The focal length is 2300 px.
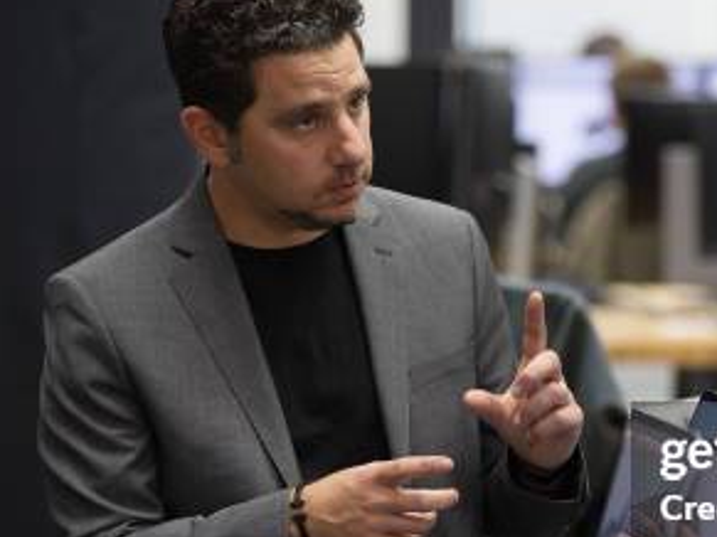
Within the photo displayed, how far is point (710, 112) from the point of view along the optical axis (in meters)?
6.52

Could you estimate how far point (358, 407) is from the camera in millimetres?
2655

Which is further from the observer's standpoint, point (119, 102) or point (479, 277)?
point (119, 102)

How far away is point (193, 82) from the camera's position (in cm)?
269

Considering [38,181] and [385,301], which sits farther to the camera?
[38,181]

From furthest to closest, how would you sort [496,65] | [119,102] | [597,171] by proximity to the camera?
[597,171] → [496,65] → [119,102]

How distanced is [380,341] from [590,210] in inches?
178

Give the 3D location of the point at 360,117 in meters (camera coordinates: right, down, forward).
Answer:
(0.00, -0.17, 2.63)

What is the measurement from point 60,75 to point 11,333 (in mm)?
395

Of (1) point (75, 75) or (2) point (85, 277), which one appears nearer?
(2) point (85, 277)

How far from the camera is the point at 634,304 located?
22.0ft

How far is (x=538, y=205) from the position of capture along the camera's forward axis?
709 cm

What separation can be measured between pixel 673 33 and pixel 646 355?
171 inches

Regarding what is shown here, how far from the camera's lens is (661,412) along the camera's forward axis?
1955mm

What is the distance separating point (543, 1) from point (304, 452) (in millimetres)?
7422

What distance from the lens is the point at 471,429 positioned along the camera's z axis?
2662 mm

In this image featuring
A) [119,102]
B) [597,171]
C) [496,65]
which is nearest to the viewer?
[119,102]

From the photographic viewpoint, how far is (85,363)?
2572 millimetres

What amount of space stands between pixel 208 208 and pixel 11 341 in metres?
0.91

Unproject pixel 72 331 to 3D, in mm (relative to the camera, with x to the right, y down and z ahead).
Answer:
(-318, 70, 2591)

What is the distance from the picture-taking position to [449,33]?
8.94 m

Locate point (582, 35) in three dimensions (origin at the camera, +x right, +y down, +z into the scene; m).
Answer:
(0.97, -1.01, 9.98)

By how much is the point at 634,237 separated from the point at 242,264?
4421mm
